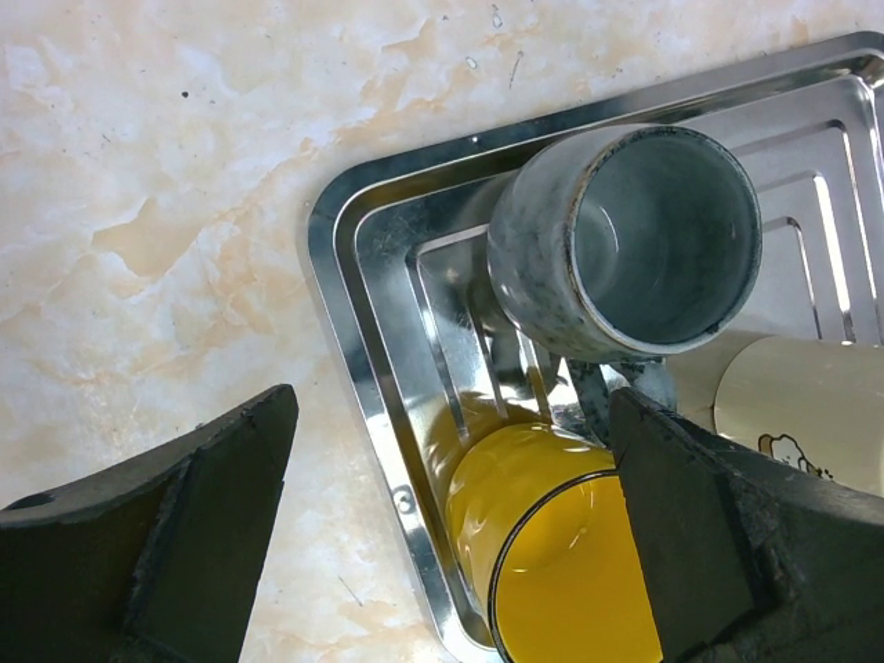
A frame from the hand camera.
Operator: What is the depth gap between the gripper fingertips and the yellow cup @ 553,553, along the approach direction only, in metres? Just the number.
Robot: 0.009
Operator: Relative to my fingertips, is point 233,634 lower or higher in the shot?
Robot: lower
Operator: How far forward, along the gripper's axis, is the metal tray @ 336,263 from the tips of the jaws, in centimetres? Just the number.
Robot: 9.3
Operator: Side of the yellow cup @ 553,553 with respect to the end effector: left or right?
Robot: right
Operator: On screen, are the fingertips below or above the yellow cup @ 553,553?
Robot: above
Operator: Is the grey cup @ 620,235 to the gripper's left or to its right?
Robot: right
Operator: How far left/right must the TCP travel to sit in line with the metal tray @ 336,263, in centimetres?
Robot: 5.1 left
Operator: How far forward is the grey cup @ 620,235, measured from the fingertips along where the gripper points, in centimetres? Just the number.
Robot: 12.2
